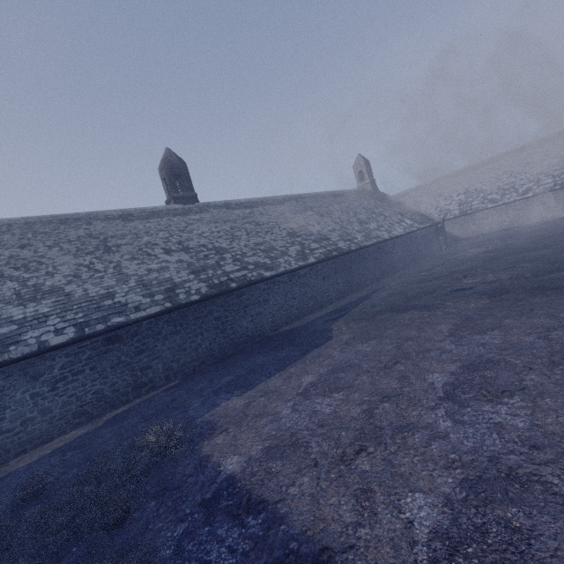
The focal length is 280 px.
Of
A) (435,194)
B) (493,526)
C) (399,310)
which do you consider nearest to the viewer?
(493,526)

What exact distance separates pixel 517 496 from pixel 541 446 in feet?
3.32

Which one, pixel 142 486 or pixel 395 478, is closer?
pixel 395 478

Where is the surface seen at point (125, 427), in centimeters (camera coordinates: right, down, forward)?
(-463, 432, 835)

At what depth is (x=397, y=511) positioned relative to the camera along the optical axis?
3.57 meters

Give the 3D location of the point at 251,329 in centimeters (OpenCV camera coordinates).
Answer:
(-151, 234, 1398)

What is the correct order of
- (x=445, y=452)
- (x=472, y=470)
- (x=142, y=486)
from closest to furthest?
(x=472, y=470) → (x=445, y=452) → (x=142, y=486)

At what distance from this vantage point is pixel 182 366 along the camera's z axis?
11703 mm

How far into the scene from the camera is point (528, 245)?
1864 centimetres

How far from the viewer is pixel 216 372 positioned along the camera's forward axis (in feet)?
36.2

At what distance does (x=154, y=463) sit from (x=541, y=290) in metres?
12.8

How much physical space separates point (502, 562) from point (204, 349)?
1109 cm

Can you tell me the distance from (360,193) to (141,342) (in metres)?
27.7

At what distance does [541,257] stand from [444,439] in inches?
589

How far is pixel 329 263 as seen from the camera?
59.6 ft

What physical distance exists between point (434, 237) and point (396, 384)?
87.4 feet

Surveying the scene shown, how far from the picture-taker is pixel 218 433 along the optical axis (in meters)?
6.61

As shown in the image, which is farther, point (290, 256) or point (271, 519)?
point (290, 256)

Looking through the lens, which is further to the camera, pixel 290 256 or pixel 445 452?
pixel 290 256

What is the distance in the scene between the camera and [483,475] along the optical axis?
3723mm

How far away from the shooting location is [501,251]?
19.1 meters

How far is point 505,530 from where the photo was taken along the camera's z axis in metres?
3.04

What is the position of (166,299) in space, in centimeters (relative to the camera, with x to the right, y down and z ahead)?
(-487, 72, 1186)
